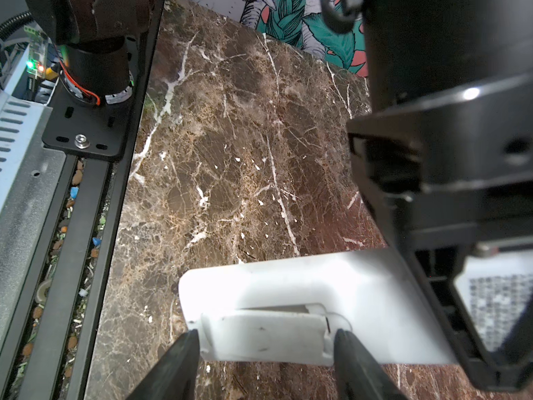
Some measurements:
**Question:** Is the printed label at <500, 299> found to the left or right of the black rail at <84, 248> in this wrist-cam image?
**Answer:** Right

**Question:** If the gripper has to get away from the printed label at <500, 299>, which way should it move vertically in the image, down or up?
**Answer:** Down

**Question:** To be at the black rail at <84, 248>, must the printed label at <500, 299> go farther from the camera or closer to it?
**Answer:** Farther

